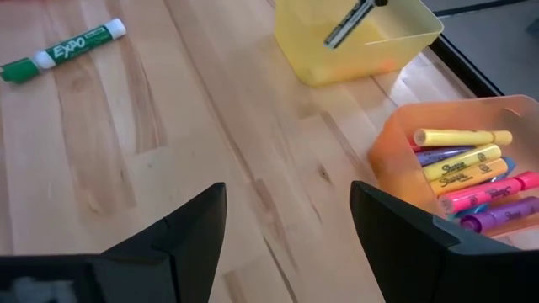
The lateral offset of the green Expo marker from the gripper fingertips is 0.25 m left.
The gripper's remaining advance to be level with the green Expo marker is 0.17 m.
